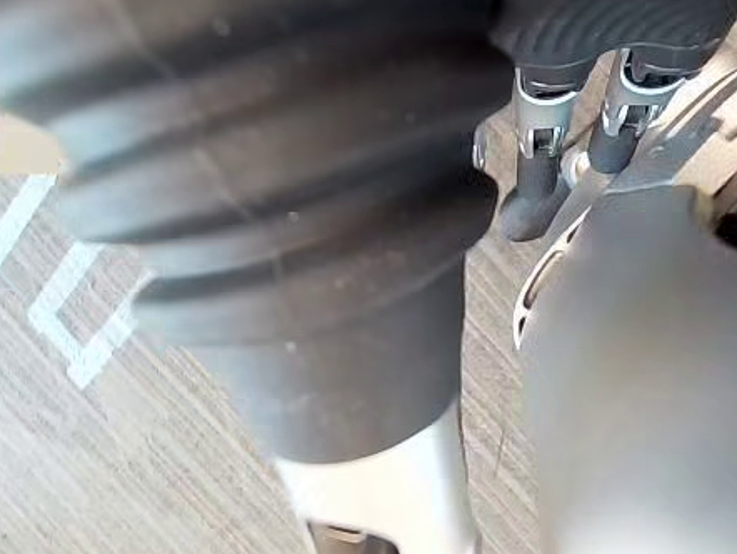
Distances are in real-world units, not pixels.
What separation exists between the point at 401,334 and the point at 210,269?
0.081ft

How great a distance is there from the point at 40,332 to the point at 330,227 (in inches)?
41.97

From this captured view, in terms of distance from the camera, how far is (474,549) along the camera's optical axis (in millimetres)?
87

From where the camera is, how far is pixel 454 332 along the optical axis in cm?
6.9

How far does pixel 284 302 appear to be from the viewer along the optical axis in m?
0.061

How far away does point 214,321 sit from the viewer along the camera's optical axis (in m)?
0.062

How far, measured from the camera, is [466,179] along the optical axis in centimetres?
6.3

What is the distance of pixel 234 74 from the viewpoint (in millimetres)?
53

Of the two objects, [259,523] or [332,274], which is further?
[259,523]

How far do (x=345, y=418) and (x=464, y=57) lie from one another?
49 millimetres

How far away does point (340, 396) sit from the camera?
0.067 metres

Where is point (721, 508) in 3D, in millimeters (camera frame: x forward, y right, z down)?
(64, 49, 32)

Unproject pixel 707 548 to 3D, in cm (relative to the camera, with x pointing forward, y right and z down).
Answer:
(6.1, 4.5, 3.6)

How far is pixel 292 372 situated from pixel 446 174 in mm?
32

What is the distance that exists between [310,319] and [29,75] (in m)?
0.037

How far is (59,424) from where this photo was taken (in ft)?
3.290

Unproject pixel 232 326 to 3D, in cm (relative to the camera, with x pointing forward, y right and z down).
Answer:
(6.2, -1.6, 0.6)

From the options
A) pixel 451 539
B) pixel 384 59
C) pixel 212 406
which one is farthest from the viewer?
pixel 212 406

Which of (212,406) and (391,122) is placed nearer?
(391,122)

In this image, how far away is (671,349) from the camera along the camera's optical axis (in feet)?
0.302

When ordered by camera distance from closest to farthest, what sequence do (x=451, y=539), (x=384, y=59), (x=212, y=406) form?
1. (x=384, y=59)
2. (x=451, y=539)
3. (x=212, y=406)

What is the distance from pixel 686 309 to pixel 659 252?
0.027 meters
